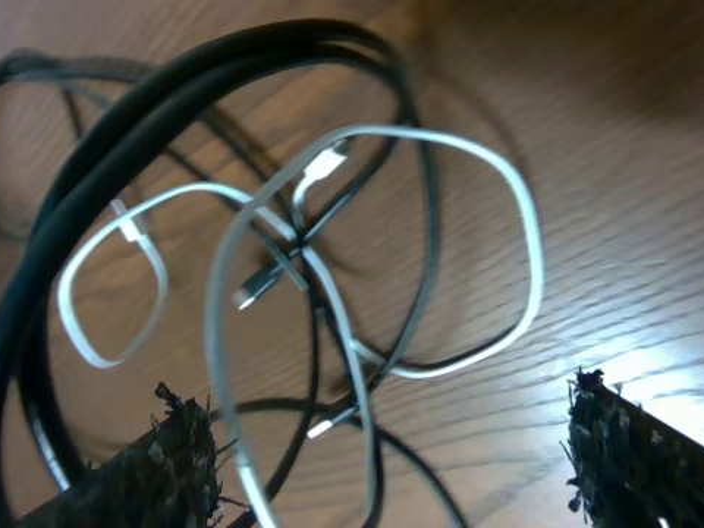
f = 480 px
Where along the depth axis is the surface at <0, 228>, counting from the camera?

36.8 centimeters.

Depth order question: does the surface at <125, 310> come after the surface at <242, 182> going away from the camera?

Yes.

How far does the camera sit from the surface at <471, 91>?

17.9 centimeters.

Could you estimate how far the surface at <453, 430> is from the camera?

22.4 centimeters.

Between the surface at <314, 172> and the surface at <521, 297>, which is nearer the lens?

The surface at <521, 297>.

